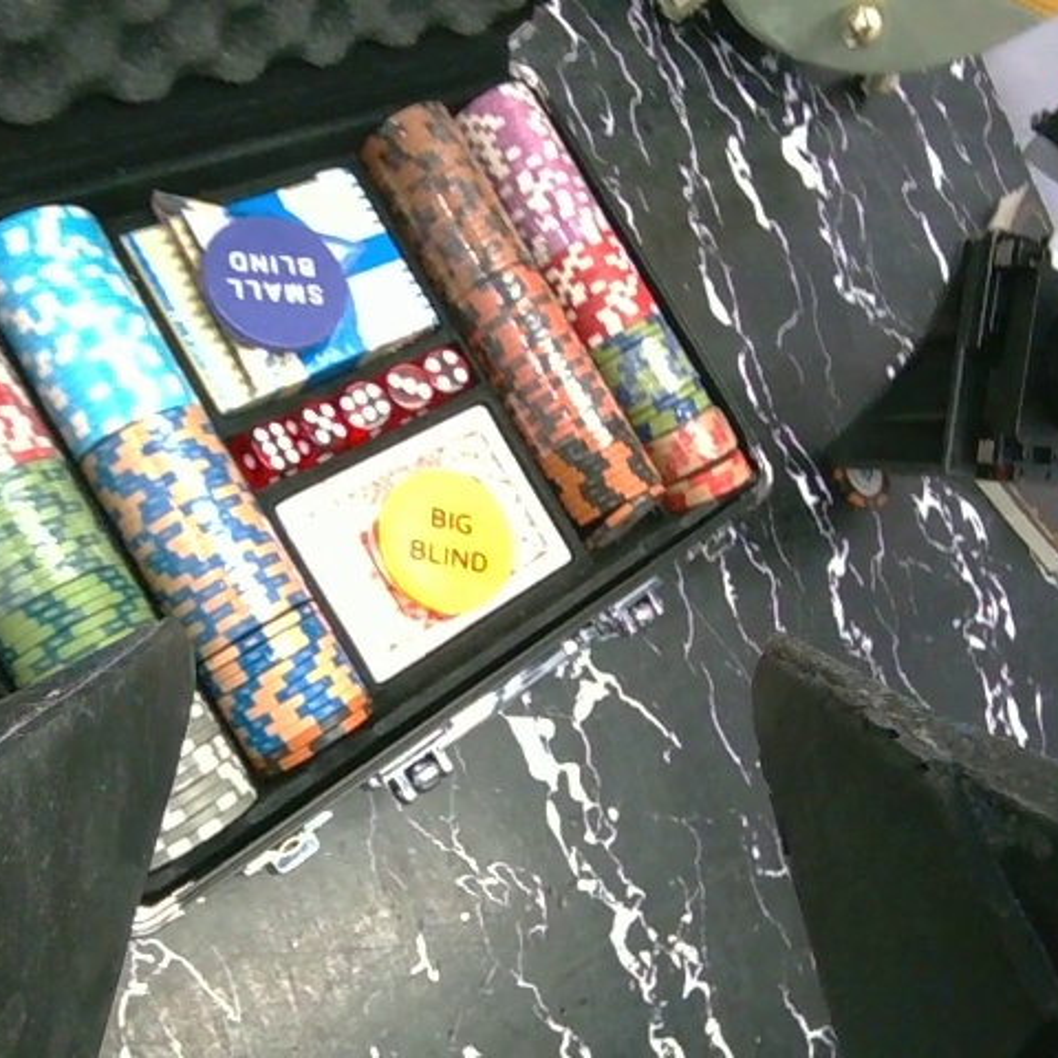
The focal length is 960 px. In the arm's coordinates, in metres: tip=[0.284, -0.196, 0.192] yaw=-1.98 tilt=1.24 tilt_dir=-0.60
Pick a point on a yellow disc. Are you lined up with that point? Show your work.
Yellow disc: pixel (446, 538)
Going straight down, the gripper lands at: (228, 734)
Error right in the picture ≈ 0.066 m
Error up in the picture ≈ 0.067 m
Picture right, in the arm's axes = (cos(yaw), sin(yaw)) = (cos(-1.98), sin(-1.98)) = (-0.398, -0.917)
Picture up, in the arm's axes = (-sin(yaw), cos(yaw)) = (0.917, -0.398)
Move = error right × picture right + error up × picture up = 0.066 × (-0.398, -0.917) + 0.067 × (0.917, -0.398) = (0.035, -0.087) m
Goal = tip + move = (0.284, -0.196) + (0.035, -0.087) = (0.319, -0.283) m
Distance to move = √(0.035² + (-0.087)²) = 0.094 m
Lined up (within 0.02 m)? 0.094 ≥ 0.02, so no
